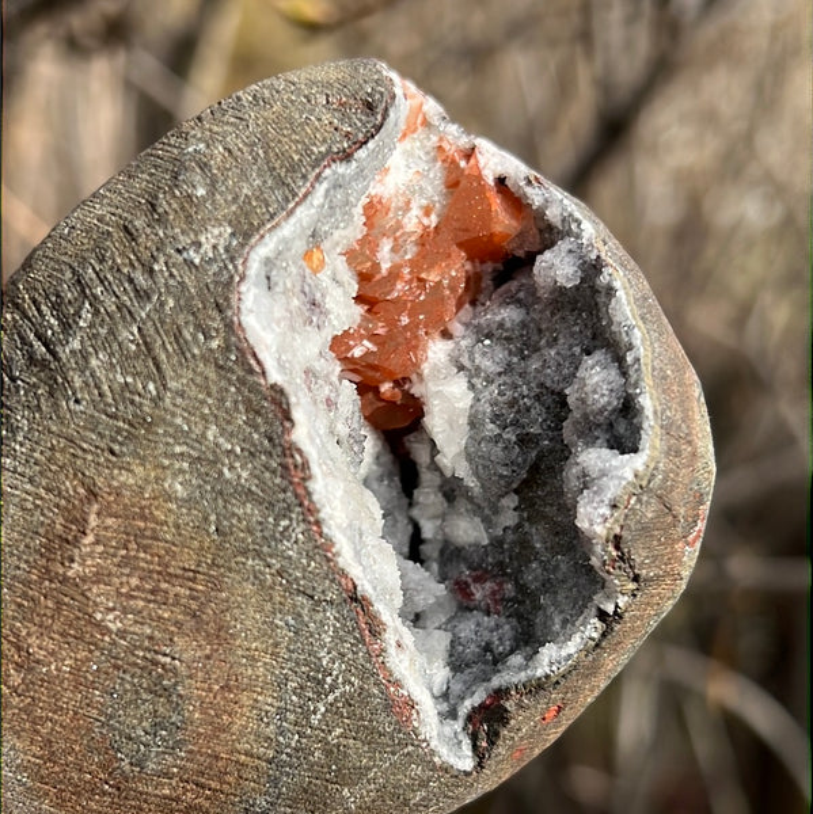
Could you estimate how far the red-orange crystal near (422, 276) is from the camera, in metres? 0.119
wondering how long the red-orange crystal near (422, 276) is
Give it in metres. 0.025
